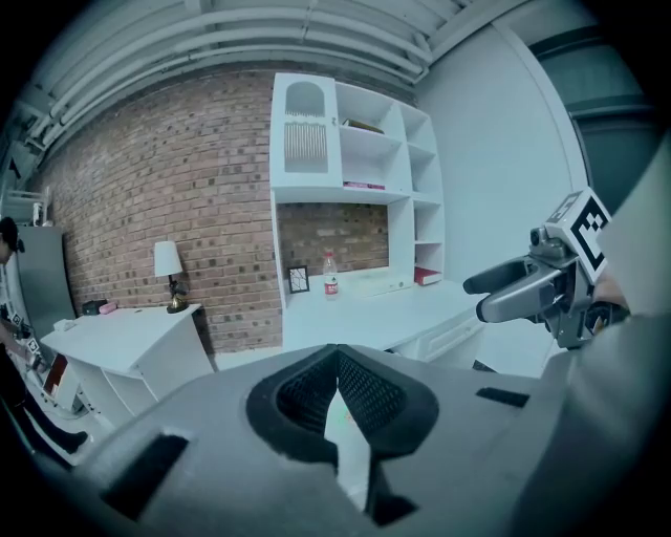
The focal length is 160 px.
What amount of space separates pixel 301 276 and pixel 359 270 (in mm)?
416

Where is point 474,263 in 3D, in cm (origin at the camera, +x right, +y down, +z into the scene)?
(87.8, -2.5, 81.5)

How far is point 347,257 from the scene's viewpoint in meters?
1.05

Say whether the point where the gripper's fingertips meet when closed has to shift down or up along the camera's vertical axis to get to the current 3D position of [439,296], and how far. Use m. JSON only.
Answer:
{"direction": "down", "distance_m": 0.088}

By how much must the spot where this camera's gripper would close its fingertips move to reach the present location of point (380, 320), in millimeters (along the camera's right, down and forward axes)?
(150, 134, 426)

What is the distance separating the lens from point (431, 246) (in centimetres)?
100.0

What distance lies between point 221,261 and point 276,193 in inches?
20.75

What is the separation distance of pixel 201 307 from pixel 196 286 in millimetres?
137

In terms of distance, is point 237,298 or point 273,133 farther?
point 237,298

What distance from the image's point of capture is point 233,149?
722 mm

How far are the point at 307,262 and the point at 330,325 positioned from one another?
0.53 m

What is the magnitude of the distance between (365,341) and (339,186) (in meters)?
0.60

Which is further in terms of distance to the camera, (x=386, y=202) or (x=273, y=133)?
(x=386, y=202)

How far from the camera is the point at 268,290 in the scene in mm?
923

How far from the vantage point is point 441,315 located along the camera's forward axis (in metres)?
0.52

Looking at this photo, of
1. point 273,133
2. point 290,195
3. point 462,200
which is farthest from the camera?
point 462,200

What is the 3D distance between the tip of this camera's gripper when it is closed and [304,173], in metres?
0.66

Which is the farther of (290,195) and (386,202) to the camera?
(386,202)

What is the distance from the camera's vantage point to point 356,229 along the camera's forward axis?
1.04 metres

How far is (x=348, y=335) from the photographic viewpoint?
46.3 cm

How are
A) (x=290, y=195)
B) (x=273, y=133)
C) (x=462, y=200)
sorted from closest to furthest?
(x=273, y=133) → (x=290, y=195) → (x=462, y=200)

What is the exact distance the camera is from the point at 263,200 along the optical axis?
2.747ft

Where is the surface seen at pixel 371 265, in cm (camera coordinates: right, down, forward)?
(26.0, -1.3, 112.0)

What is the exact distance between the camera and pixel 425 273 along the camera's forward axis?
905mm

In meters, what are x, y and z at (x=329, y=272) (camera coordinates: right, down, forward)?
(-0.026, 0.020, 0.712)

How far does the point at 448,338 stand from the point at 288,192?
0.90 meters

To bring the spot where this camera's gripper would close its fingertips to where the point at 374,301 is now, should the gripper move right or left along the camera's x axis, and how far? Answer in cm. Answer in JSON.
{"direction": "right", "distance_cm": 17.2}
